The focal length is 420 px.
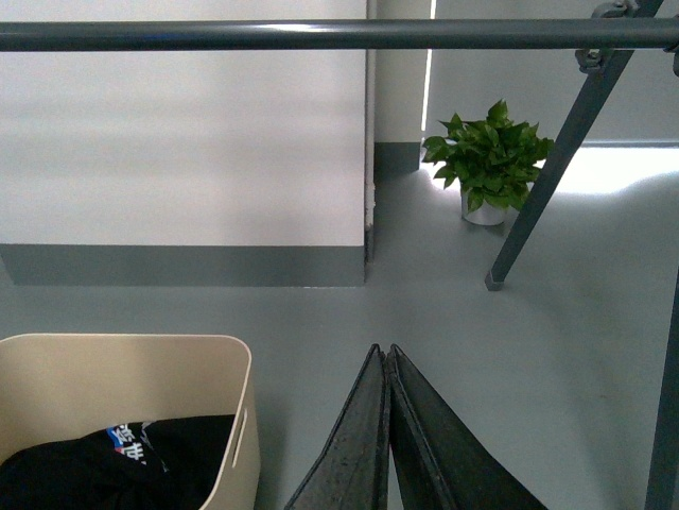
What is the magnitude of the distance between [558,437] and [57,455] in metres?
0.776

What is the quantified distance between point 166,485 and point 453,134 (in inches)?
47.97

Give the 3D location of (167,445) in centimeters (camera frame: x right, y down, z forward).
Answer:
(-24.5, 26.2, 59.2)

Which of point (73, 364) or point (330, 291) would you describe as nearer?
point (73, 364)

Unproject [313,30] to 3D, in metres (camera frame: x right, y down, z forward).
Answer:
(-0.023, -0.200, 0.365)

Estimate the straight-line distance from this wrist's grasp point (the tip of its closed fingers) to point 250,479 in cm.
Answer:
57.3

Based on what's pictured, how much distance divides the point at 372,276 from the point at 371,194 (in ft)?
0.727

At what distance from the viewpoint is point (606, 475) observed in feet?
2.123

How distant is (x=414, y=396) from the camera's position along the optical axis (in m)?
0.079

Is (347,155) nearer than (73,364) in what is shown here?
No

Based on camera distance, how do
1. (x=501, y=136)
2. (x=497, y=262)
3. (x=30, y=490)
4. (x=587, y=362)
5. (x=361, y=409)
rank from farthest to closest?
(x=501, y=136)
(x=497, y=262)
(x=587, y=362)
(x=30, y=490)
(x=361, y=409)

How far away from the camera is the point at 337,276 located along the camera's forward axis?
107.2 cm

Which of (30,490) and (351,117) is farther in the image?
(351,117)

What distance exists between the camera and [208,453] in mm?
568

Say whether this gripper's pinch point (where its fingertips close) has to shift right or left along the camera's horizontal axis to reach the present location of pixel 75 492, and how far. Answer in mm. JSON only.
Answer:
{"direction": "left", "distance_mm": 354}

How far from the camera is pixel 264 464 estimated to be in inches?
26.13

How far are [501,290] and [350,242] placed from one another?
0.404m

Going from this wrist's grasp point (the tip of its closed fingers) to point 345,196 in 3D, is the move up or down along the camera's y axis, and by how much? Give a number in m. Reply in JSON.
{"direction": "up", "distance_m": 0.168}

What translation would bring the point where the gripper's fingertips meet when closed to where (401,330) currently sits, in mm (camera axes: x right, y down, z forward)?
(128, 134, 836)

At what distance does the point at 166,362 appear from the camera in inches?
22.83

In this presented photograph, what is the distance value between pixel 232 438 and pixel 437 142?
1143mm

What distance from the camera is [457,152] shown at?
50.76 inches

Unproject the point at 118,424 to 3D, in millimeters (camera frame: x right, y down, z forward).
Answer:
(-340, 251, 641)

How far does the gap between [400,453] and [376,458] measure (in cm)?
2.1

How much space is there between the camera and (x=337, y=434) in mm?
70

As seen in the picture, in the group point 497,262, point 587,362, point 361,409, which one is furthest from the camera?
point 497,262

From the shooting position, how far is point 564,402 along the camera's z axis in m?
0.767
